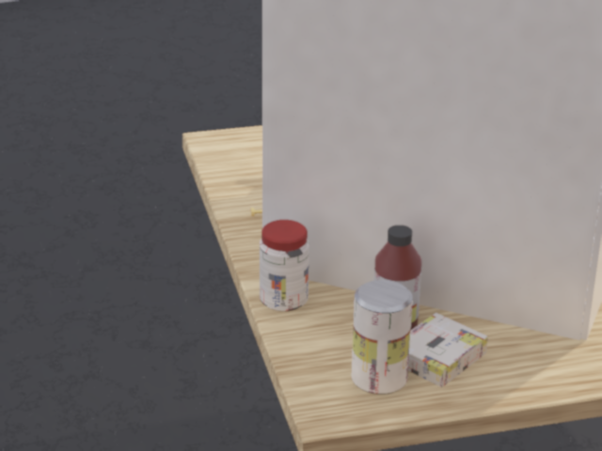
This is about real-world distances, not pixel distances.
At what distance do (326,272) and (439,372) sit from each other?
0.254 meters

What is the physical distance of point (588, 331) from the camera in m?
1.758

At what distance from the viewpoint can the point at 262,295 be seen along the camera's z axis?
180.6 centimetres

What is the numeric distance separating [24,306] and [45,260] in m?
0.187

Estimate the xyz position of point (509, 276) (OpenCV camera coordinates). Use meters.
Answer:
(0.256, 0.063, 1.756)

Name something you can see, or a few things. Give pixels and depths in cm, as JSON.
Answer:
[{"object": "box", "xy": [443, 349], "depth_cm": 169.7}, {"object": "jar", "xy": [284, 265], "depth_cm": 176.6}]

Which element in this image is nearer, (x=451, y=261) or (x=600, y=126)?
(x=600, y=126)

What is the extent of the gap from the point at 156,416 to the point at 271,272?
1.035 metres

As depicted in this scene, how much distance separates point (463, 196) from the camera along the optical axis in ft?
5.664

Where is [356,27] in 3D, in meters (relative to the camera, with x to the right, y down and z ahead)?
(0.064, -0.232, 1.671)

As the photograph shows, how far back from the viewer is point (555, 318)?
176.1 centimetres

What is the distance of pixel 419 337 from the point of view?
1.717m

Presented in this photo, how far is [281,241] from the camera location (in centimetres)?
175.3

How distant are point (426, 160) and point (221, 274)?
4.925 ft

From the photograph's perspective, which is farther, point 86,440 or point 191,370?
point 191,370

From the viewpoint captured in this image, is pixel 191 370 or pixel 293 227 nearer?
pixel 293 227

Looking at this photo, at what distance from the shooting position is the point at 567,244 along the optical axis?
1705mm

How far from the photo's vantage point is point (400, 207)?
1.766m
